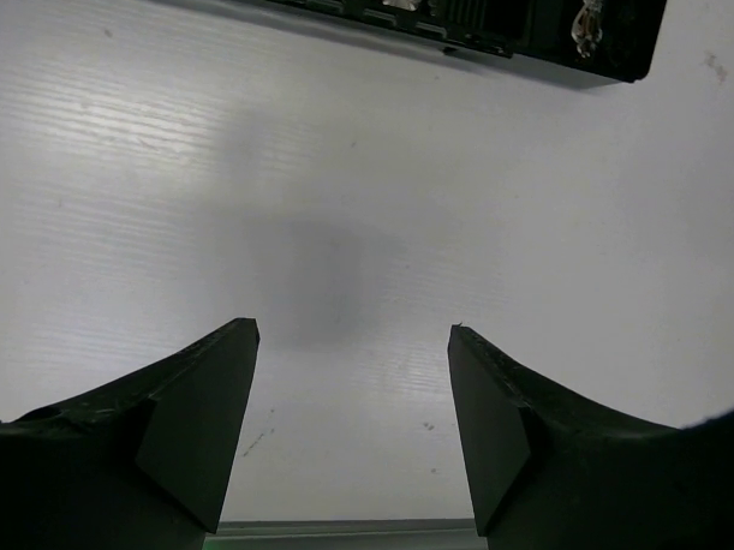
What depth does the camera see the spot at 445,387 at? Give it in cm. Reply in plain English. -> 34.7 cm, roughly.
Judging by depth only, is the spot at 574,114 nearer to the viewer than the spot at 40,163? Answer yes or no. -> no
Please compare the spot at 686,220 and the spot at 106,495 and say which is nearer to the camera. Reply in plain English. -> The spot at 106,495 sits closer.
depth from camera for the spot at 272,504
Give it in cm. Reply in plain English. -> About 33.4 cm.
From this vantage point, how far off is the spot at 644,404? Give it in cm. Reply in plain English. -> Estimated at 40.7 cm.
